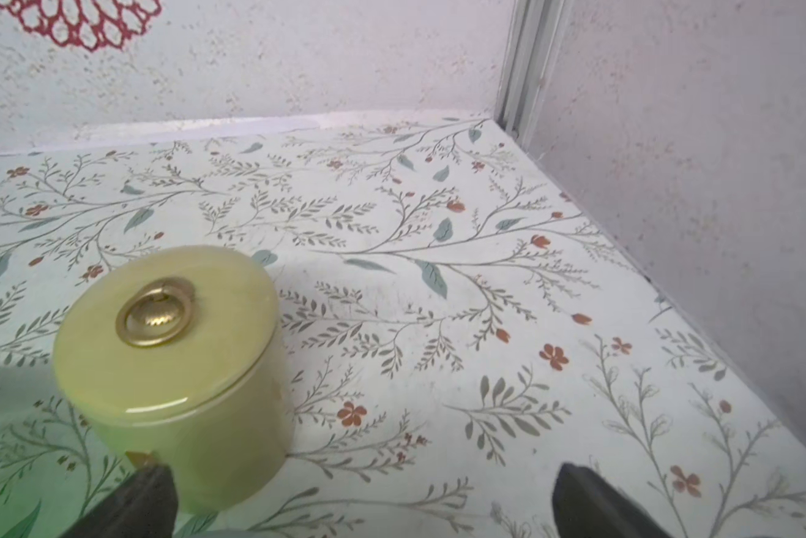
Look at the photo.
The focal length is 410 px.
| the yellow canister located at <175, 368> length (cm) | 11.2 |
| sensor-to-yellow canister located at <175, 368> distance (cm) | 13.9 |
